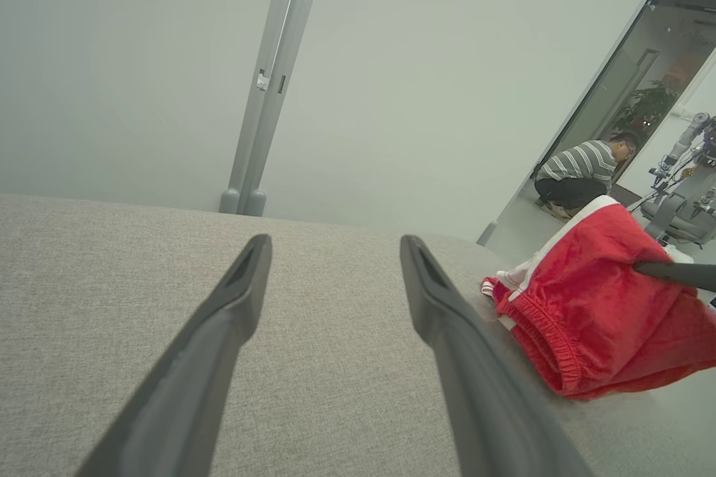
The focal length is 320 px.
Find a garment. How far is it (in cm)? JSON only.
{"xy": [615, 330], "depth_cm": 29.0}
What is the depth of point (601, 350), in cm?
29.4
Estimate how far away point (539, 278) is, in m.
0.345
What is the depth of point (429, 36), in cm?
69.0
